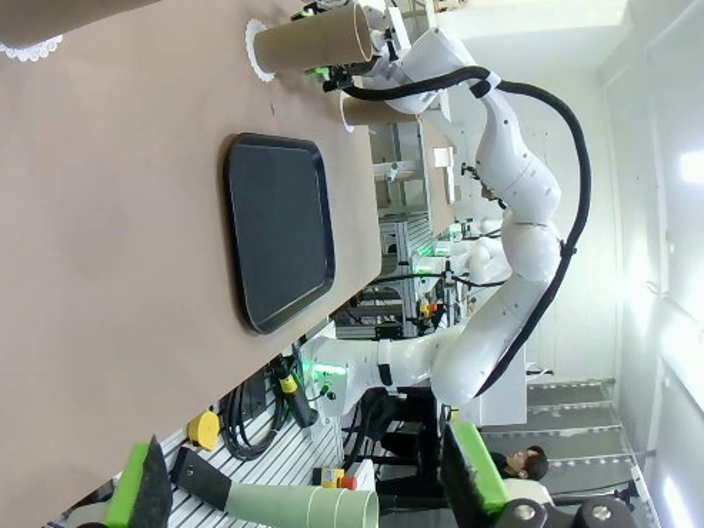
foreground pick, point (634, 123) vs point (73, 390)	Point (73, 390).
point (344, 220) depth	1.05 m.
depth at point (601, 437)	4.80 m.
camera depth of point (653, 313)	4.34 m.
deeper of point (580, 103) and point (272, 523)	Point (580, 103).
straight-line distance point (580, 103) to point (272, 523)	5.66 m.
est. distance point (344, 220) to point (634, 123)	4.56 m.
